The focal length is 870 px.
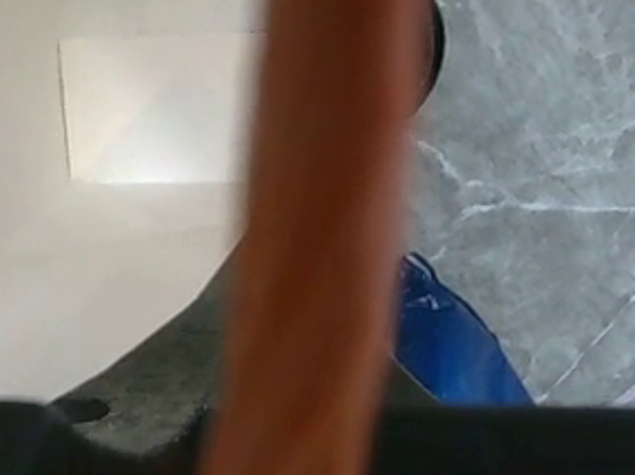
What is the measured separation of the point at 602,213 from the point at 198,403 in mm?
487

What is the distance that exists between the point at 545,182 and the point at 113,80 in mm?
297

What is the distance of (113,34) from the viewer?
0.284 m

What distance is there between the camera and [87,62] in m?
0.286

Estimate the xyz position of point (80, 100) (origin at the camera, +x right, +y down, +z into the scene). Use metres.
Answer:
(-0.080, -0.046, 0.289)

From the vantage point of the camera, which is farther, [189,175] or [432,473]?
[189,175]

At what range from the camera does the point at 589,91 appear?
1.630 feet

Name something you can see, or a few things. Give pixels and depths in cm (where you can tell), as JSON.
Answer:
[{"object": "blue chip bag", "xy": [454, 352], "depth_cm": 45.7}, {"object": "brown paper bag", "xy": [328, 54]}]

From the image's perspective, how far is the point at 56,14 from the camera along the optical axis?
11.03 inches

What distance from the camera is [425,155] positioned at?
473 millimetres

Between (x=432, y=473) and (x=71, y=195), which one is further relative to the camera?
(x=71, y=195)

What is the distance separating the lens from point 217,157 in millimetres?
300

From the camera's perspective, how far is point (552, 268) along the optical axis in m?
0.528

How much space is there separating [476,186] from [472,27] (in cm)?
9.0

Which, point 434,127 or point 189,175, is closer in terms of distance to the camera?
point 189,175

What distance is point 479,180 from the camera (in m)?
0.490

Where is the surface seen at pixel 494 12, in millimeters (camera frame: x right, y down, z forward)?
(95, -121, 459)

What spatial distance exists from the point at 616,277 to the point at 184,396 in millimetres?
509
